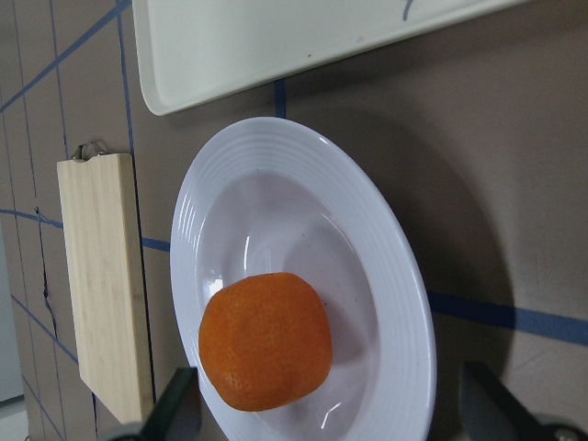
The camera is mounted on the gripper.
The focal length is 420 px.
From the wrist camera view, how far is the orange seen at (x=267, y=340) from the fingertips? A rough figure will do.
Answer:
about 5 centimeters
